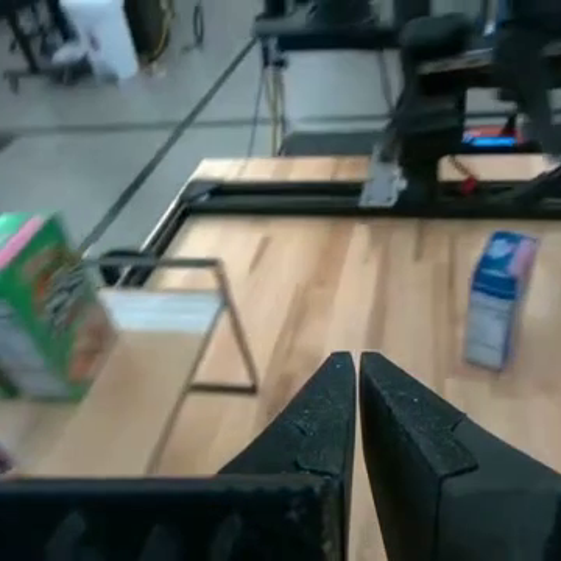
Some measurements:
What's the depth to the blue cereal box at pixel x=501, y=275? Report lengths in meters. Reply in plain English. The camera sees the blue cereal box at pixel x=501, y=275 at a depth of 0.445m.
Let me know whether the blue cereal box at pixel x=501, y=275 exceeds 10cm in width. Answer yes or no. no
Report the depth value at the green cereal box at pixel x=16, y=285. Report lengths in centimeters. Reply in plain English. The green cereal box at pixel x=16, y=285 has a depth from the camera of 30.4cm.
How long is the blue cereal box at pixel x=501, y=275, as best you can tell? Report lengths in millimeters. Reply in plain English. Tip to tip, the blue cereal box at pixel x=501, y=275 measures about 136mm.
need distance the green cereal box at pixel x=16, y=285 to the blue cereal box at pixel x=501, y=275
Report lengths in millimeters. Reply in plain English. In the real scene, the green cereal box at pixel x=16, y=285 and the blue cereal box at pixel x=501, y=275 are separated by 374mm, point to point.
